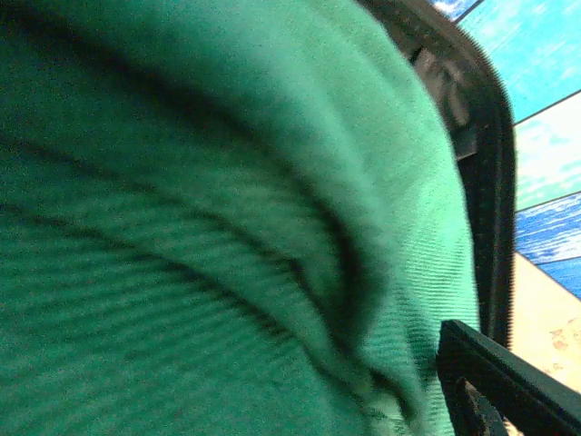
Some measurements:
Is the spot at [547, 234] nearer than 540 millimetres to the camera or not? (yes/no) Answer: Yes
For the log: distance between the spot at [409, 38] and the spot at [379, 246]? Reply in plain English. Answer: That's roughly 202 millimetres.
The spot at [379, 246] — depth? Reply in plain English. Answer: It's 71 millimetres away.
